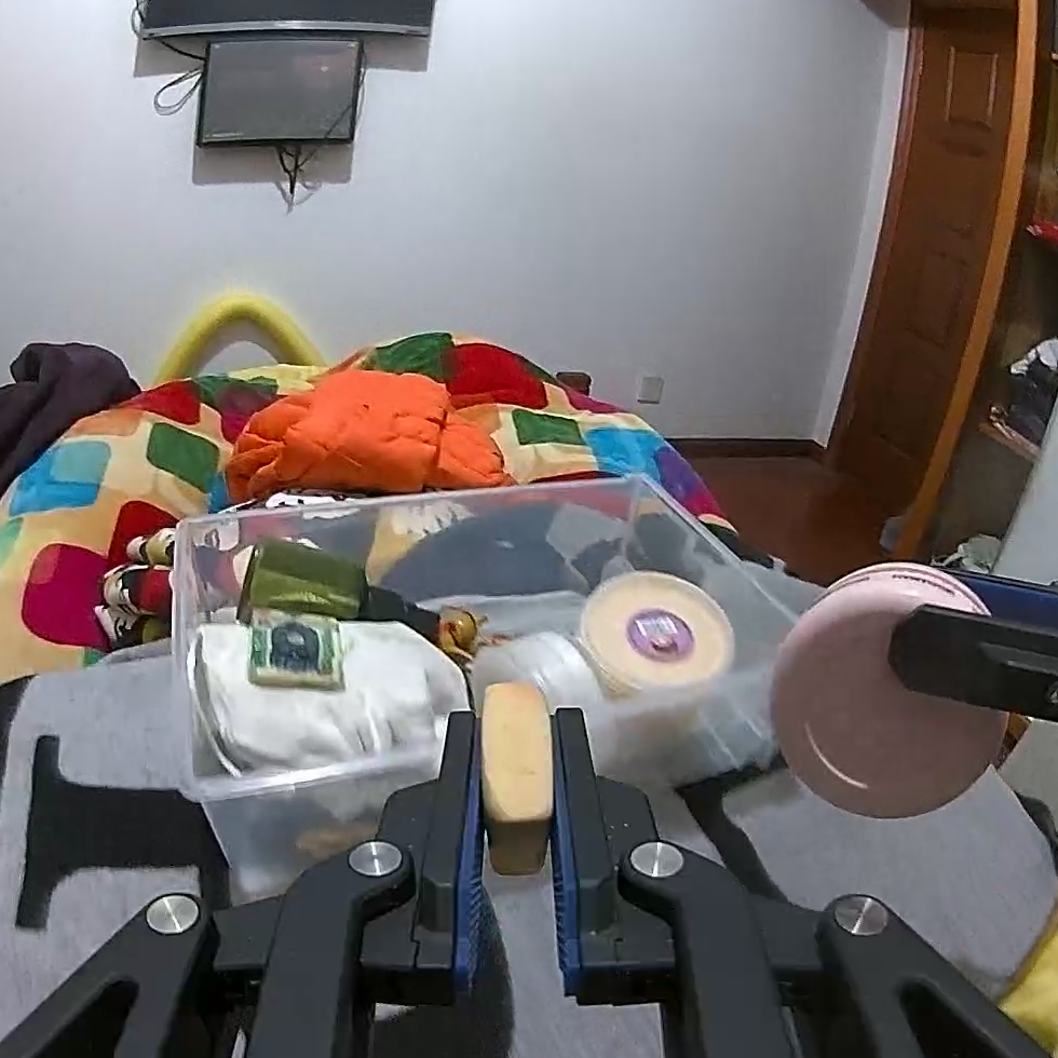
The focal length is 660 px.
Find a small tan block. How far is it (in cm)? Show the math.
Location: (515, 771)
Edges: (482, 779), (553, 779)
Size in the image = 553 - 482 = 71 px
Actual size ~ 1.1 cm
Depth = focal length * actual size / size in the image = 660 * 1.1 / 71 = 10.2 cm
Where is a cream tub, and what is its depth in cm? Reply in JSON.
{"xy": [661, 639], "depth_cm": 26.8}
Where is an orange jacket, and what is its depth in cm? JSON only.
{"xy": [358, 439], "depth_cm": 52.2}
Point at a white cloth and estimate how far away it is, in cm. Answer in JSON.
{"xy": [304, 709], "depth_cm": 20.6}
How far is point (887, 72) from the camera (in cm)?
168.9
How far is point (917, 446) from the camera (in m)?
2.04
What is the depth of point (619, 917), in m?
0.07
